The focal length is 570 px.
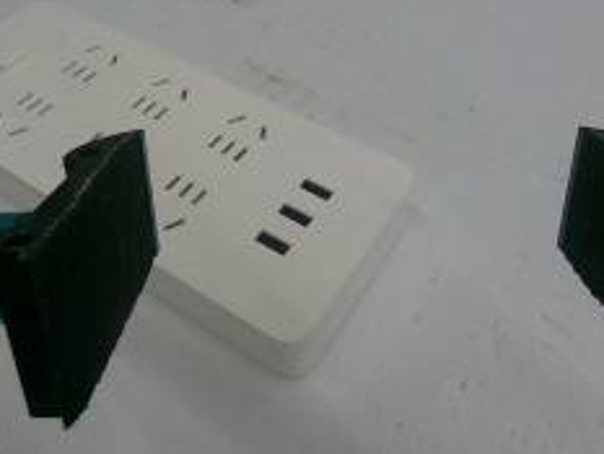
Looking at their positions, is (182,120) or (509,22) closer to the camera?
(182,120)

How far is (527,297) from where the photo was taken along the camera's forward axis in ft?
0.708

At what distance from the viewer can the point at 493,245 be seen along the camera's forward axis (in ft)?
0.752

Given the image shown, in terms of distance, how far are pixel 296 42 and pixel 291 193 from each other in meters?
0.133

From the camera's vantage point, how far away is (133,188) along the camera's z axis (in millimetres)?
108

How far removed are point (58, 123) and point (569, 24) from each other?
0.278m

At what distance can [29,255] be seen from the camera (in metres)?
0.072

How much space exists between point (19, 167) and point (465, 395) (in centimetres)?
18.5

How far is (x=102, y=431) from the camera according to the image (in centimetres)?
19.0

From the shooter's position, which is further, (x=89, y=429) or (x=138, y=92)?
(x=138, y=92)

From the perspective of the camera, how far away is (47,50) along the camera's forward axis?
25.8cm

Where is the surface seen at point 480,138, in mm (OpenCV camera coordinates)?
(85, -42, 263)

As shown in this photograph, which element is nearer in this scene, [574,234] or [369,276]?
[574,234]

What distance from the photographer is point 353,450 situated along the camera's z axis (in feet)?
0.609

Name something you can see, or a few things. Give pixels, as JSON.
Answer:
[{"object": "power strip", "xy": [154, 156]}]

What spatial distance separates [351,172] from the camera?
0.213 meters

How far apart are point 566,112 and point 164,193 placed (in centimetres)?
19.8

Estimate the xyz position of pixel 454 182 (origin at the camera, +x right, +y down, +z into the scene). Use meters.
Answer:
(0.068, -0.020, 0.248)
